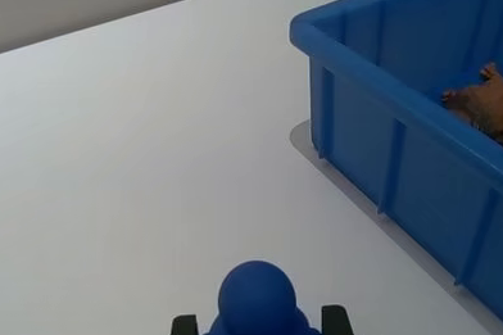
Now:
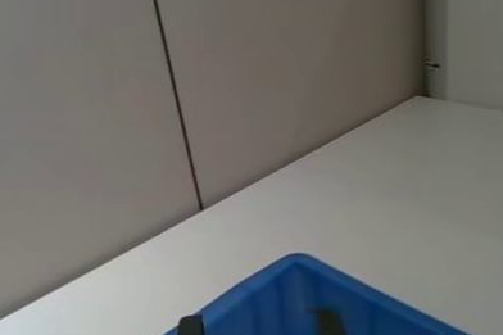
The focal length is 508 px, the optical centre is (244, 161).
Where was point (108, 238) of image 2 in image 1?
out of view
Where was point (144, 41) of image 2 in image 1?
out of view
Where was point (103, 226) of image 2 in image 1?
out of view
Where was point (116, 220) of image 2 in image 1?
out of view
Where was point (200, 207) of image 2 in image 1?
out of view
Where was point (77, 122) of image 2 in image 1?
out of view
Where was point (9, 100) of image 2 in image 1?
out of view
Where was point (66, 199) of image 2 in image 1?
out of view
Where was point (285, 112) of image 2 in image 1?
out of view
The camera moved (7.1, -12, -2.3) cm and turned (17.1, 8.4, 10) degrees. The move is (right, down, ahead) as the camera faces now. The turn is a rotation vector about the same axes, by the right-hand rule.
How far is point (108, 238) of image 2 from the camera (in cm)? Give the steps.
Match in image 1: out of view, so can't triangulate
Depth by eye ≈ 50.1 cm
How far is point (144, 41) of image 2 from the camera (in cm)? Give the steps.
Match in image 1: out of view, so can't triangulate
Depth by eye ≈ 48.0 cm
